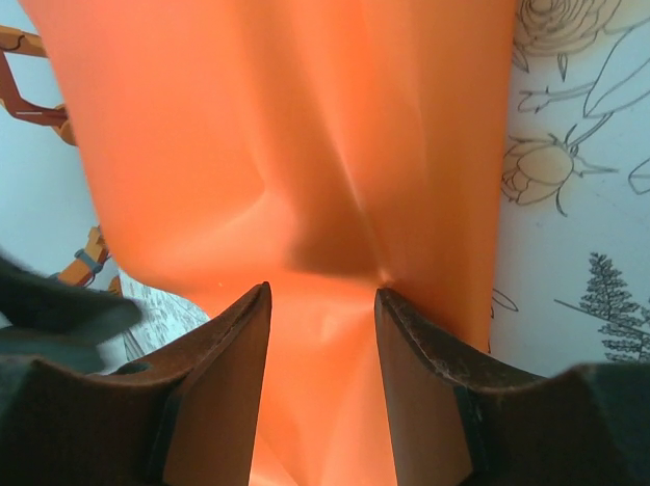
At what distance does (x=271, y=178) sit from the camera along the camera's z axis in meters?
0.17

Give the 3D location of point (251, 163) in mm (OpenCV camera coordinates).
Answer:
(-31, -33, 171)

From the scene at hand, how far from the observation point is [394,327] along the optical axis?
10.7 cm

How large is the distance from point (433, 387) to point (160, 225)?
7.41 inches

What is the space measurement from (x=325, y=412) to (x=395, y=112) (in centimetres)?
13.1

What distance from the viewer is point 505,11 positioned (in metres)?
0.10

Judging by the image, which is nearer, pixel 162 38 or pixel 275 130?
pixel 275 130

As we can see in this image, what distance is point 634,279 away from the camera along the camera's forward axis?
91 mm

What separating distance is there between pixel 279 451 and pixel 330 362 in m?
0.07

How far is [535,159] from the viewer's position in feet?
0.34

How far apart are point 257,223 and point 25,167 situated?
22.36 inches

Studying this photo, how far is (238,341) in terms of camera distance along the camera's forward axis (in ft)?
0.32

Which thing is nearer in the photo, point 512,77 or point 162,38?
point 512,77

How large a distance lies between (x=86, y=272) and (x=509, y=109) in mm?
707

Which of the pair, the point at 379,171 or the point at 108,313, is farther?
the point at 108,313

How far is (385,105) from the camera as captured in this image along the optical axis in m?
0.12

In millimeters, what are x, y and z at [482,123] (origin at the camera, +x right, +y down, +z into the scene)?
(41, -32, 107)

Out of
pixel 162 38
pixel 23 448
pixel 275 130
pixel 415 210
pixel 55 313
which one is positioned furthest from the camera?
pixel 55 313

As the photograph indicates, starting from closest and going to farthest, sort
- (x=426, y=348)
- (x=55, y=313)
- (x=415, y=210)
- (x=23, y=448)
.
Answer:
1. (x=23, y=448)
2. (x=426, y=348)
3. (x=415, y=210)
4. (x=55, y=313)

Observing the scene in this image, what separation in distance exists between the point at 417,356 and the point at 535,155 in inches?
2.36

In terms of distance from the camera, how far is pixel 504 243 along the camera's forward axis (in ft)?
0.37

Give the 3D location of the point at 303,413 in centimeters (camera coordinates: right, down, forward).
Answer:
(-1.0, 8.0, 19.1)

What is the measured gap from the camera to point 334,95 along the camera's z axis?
0.444ft
